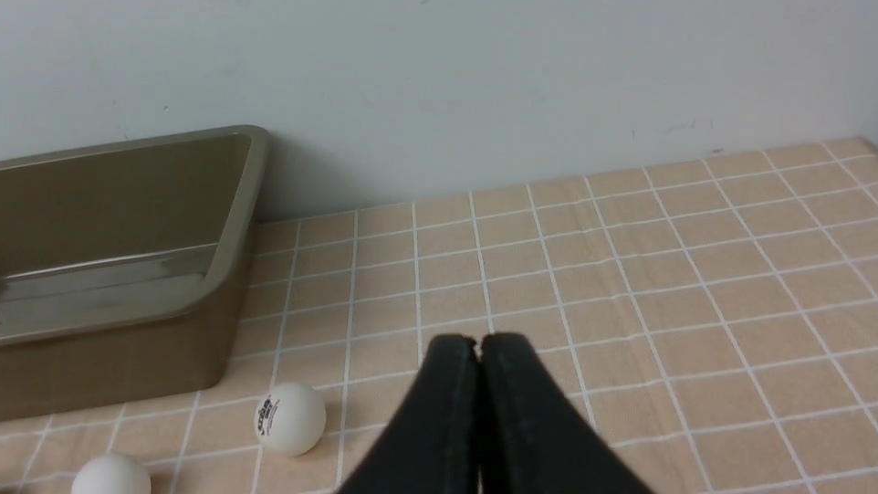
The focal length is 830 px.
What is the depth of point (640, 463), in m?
0.44
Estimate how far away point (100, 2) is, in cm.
61.3
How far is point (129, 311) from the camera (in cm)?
46.9
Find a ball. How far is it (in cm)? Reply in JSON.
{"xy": [292, 413], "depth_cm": 45.9}
